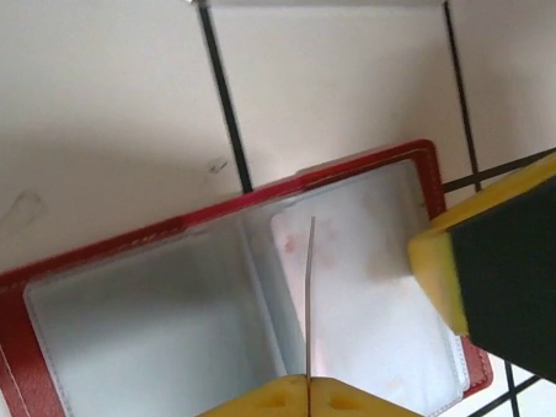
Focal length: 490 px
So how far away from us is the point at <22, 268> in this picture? approx. 13.2 centimetres
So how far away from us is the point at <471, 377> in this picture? approx. 19.1 centimetres
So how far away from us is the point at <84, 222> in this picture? approx. 13.9 centimetres
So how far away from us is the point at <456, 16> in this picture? approx. 19.5 centimetres
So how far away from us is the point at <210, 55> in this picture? approx. 15.3 centimetres
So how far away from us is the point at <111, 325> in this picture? approx. 13.5 centimetres
